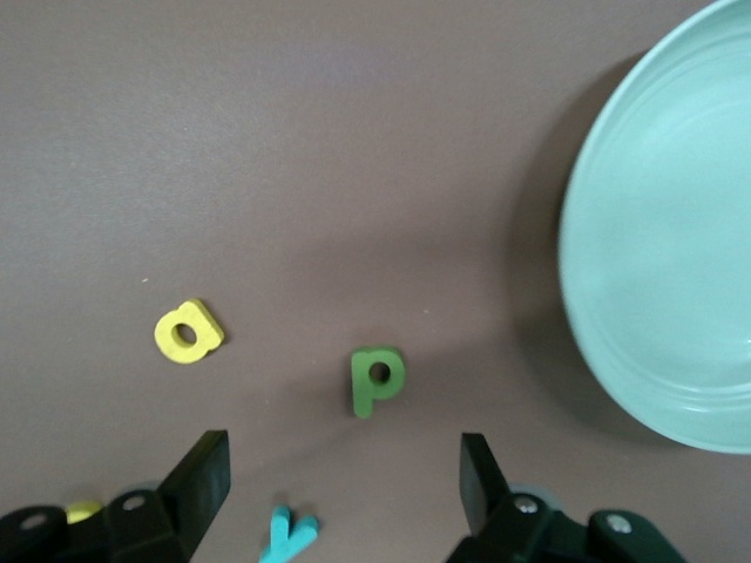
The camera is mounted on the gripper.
Looking through the wrist camera, the vertical separation between the gripper's forward line and the blue plate near x=655, y=257 is 6.6 cm up.
The side offset from the fingertips to the blue plate near x=655, y=257 works out to 13.8 cm right.
